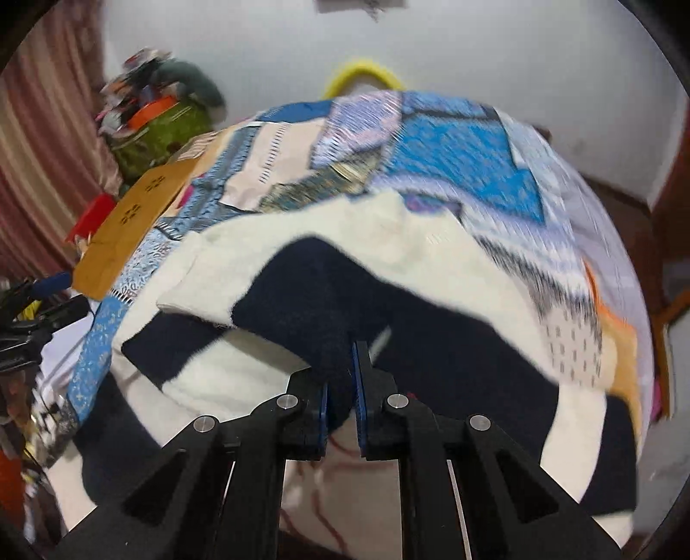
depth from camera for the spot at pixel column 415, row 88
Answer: 101.2 centimeters
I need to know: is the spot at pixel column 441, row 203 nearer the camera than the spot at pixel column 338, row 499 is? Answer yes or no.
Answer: No
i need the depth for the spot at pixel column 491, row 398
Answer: 15.0 centimeters
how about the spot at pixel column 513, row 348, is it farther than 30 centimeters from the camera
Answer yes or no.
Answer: No
